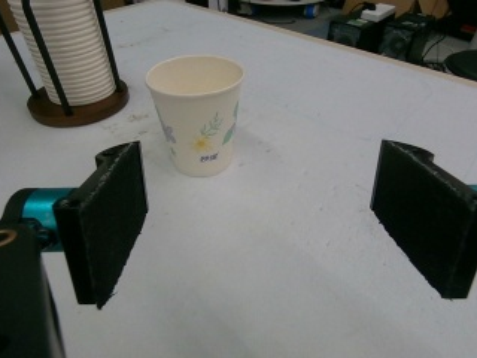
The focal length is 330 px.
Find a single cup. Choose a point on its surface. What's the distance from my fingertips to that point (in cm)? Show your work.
Where the fingertips would meet: at (259, 197), depth ≈ 11.2 cm
Single cup: at (194, 112), depth ≈ 22.8 cm
Forward = object depth − fingertip depth = 22.8 − 11.2 = 11.6 cm
Right of the fingertips ≈ -3.6 cm
Down from the fingertips ≈ -5.3 cm
Total distance = √(forward² + right² + down²) = √(11.6² + (-3.6)² + (-5.3)²) = 13.3 cm
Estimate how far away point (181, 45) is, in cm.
50.8
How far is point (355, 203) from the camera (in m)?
0.252
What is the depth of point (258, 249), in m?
0.221
